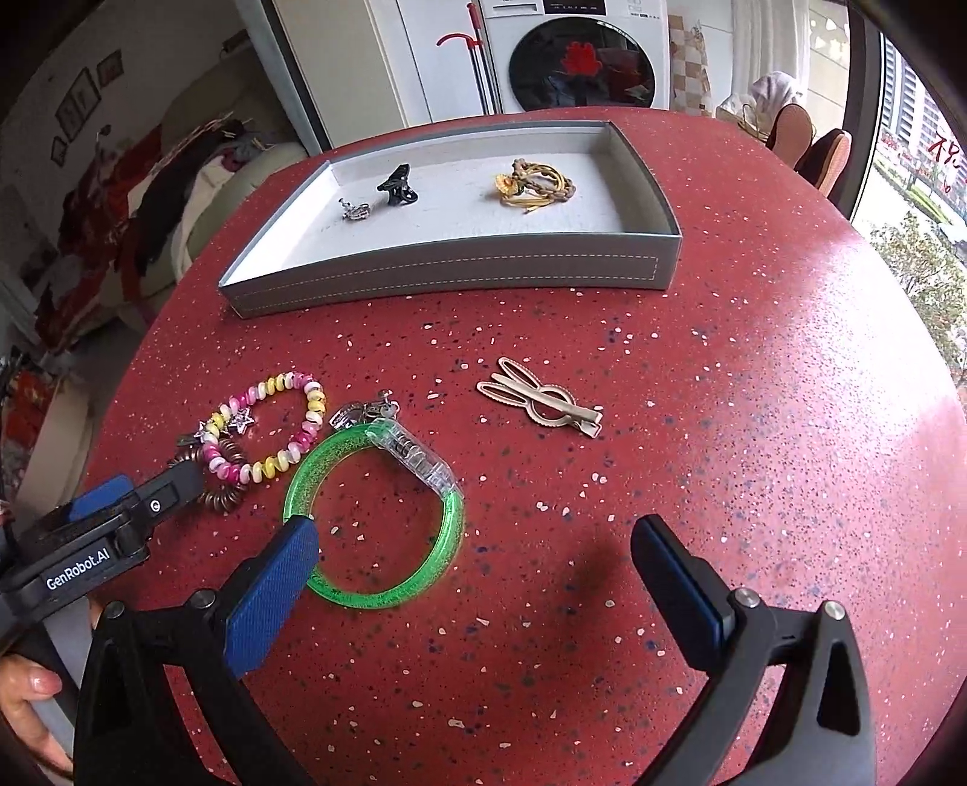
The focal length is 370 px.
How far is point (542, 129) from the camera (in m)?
0.265
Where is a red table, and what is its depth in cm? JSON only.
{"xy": [756, 375], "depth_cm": 14.0}
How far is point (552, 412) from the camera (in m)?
0.152
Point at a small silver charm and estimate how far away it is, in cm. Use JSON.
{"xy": [363, 415], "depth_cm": 16.1}
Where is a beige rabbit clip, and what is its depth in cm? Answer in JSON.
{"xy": [538, 396], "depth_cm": 15.4}
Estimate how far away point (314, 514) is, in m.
0.148
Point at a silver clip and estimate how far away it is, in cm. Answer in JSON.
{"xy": [357, 210], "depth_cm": 26.6}
